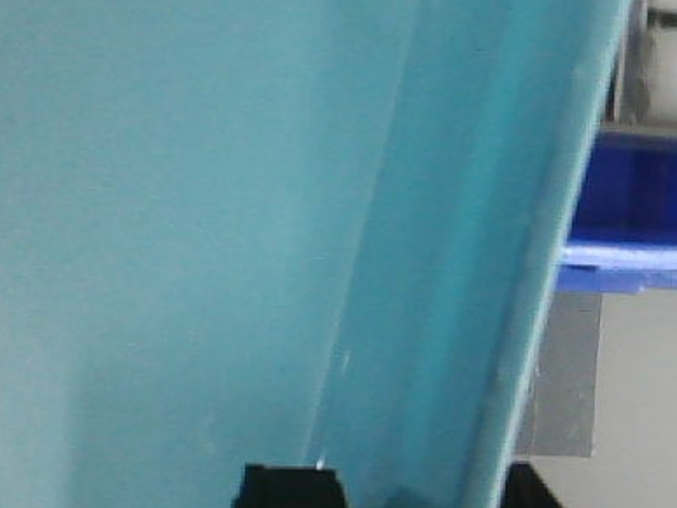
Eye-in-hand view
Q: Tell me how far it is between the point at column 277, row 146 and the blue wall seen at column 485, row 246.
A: roughly 8.5 cm
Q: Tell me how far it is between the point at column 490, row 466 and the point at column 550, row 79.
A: roughly 4.5 cm
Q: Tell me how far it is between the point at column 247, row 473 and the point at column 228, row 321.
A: roughly 7.4 cm
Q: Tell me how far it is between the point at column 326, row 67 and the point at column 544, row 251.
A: roughly 9.7 cm
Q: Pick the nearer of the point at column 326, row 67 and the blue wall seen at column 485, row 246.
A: the blue wall seen at column 485, row 246
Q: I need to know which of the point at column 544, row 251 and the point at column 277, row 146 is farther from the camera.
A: the point at column 277, row 146
